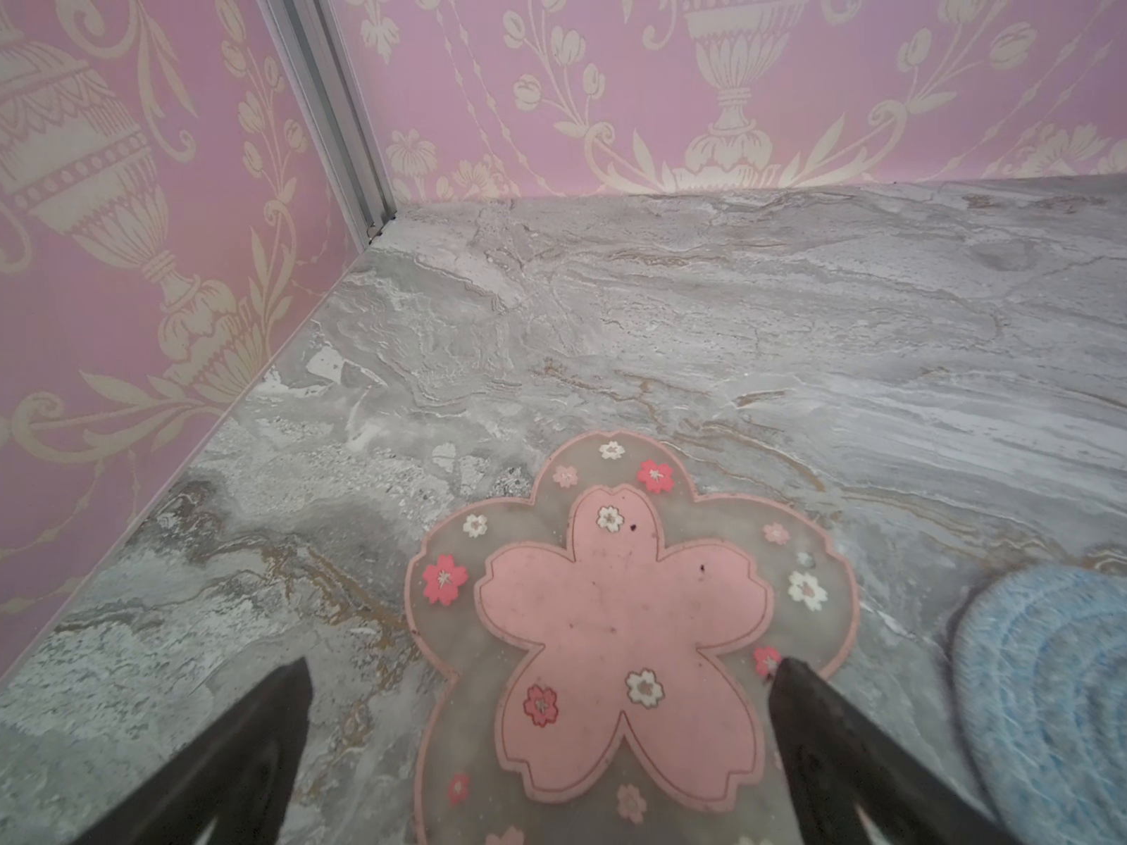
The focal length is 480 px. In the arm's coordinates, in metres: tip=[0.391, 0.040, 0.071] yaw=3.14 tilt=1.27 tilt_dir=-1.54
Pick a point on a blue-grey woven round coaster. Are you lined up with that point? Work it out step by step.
Blue-grey woven round coaster: at (1087, 655)
Spot straight below the gripper: (558, 766)
Gap right in the image ≈ 0.151 m
Gap up in the image ≈ 0.017 m
Image right, in the arm's axes = (cos(yaw), sin(yaw)) = (cos(3.14), sin(3.14)) = (-1.000, 0.002)
Image up, in the arm's axes = (-sin(yaw), cos(yaw)) = (-0.002, -1.000)
Move = gap right · image right + gap up · image up = 0.151 · (-1.000, 0.002) + 0.017 · (-0.002, -1.000) = (-0.151, -0.017) m
Target = tip + move = (0.391, 0.040) + (-0.151, -0.017) = (0.240, 0.023) m
Length of the move = √((-0.151)² + (-0.017)²) = 0.152 m
Lined up (within 0.02 m)? 0.152 ≥ 0.02, so no
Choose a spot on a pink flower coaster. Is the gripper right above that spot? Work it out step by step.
Pink flower coaster: at (612, 603)
Spot straight below the gripper: (558, 766)
Gap right in the image ≈ 0.021 m
Gap up in the image ≈ 0.043 m
Image right, in the arm's axes = (cos(yaw), sin(yaw)) = (cos(3.14), sin(3.14)) = (-1.000, 0.002)
Image up, in the arm's axes = (-sin(yaw), cos(yaw)) = (-0.002, -1.000)
Move = gap right · image right + gap up · image up = 0.021 · (-1.000, 0.002) + 0.043 · (-0.002, -1.000) = (-0.021, -0.043) m
Target = tip + move = (0.391, 0.040) + (-0.021, -0.043) = (0.370, -0.003) m
Length of the move = √((-0.021)² + (-0.043)²) = 0.048 m
Lined up (within 0.02 m)? 0.048 ≥ 0.02, so no
